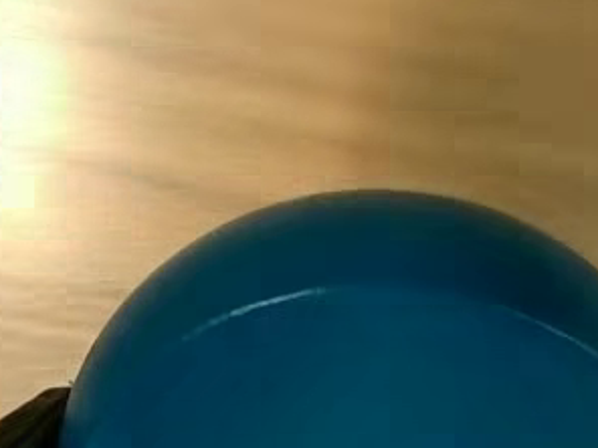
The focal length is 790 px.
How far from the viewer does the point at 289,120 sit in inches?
5.71

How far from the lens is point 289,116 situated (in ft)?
0.475

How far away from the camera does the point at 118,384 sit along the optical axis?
76 mm

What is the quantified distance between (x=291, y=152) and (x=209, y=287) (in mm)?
76

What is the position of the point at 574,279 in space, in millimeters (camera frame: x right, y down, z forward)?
(27, 6, 77)

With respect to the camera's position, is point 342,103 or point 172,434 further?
point 342,103

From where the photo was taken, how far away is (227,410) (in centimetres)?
7.4

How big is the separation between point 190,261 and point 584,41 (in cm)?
8.8

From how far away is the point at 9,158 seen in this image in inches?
6.06

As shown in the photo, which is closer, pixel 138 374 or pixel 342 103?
pixel 138 374

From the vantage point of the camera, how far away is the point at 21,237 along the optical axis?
16.2 centimetres

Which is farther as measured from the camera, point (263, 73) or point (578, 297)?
point (263, 73)

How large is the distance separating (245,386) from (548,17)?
91 millimetres

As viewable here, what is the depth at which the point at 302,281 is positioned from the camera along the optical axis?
0.230 ft

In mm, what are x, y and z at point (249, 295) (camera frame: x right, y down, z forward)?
(-4, 6, 71)

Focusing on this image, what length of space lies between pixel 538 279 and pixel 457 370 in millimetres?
12

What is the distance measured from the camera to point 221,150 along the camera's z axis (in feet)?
0.489
